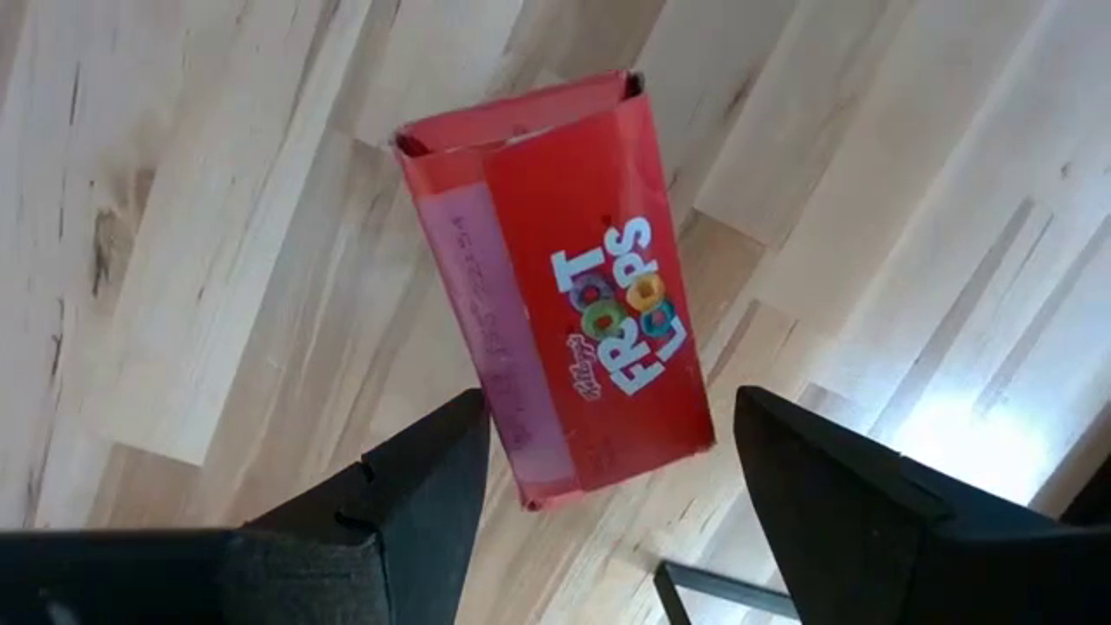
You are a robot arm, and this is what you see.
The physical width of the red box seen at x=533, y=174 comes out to 4 cm.
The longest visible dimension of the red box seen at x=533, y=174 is 7 cm.
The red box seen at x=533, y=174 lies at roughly 9 cm from the camera.
